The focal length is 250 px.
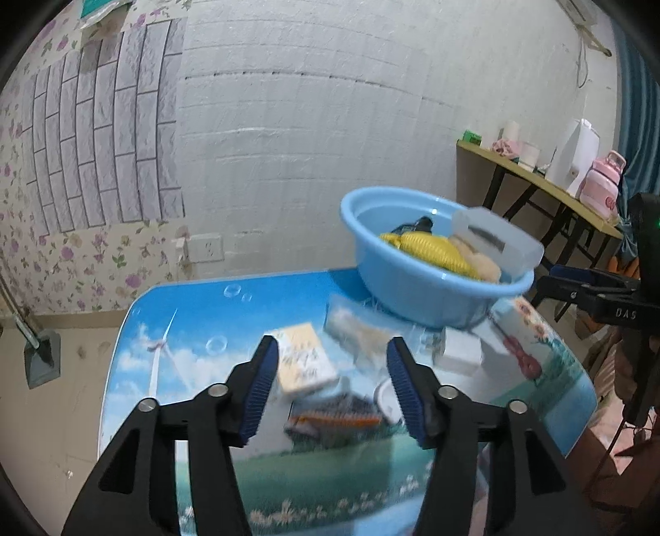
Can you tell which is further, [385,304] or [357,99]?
[357,99]

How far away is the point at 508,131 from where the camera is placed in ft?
2.211

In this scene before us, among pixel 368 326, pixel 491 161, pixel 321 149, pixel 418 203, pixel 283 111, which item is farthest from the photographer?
pixel 491 161

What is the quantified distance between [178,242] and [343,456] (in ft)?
2.340

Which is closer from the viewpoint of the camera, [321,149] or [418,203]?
[418,203]

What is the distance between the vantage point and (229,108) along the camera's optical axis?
0.495 meters

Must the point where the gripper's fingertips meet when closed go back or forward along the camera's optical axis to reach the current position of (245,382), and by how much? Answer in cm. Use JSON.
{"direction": "back", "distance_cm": 5.3}

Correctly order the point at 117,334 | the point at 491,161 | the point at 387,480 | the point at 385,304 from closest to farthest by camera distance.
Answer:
1. the point at 387,480
2. the point at 385,304
3. the point at 117,334
4. the point at 491,161

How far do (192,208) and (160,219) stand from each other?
4.42 inches

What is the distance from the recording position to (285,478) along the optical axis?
0.135m

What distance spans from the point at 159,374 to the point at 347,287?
0.238 m

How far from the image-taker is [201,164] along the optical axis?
56.3 centimetres

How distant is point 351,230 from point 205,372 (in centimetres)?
18.9

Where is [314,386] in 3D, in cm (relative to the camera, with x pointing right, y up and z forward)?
(-1.4, -8.7, 18.6)

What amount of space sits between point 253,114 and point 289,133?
0.112 m

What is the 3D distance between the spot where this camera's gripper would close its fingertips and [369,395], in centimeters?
10.4

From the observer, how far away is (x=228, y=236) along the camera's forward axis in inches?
28.47

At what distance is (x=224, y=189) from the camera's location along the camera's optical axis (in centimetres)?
63.0

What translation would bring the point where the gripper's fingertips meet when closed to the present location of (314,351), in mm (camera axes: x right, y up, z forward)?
(-14, -29, 76)

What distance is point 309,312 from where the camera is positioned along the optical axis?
0.897ft

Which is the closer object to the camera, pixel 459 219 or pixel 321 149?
pixel 459 219

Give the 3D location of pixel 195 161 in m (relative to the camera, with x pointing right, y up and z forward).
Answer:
(-0.360, 0.303, 0.552)

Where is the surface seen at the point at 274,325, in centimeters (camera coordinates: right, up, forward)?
(-5.8, -5.1, 25.2)

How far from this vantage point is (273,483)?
0.427 feet

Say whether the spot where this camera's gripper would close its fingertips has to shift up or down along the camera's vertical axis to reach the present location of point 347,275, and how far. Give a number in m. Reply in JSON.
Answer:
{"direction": "up", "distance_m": 0.035}

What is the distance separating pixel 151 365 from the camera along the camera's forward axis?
185 mm

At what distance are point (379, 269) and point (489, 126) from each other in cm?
92.7
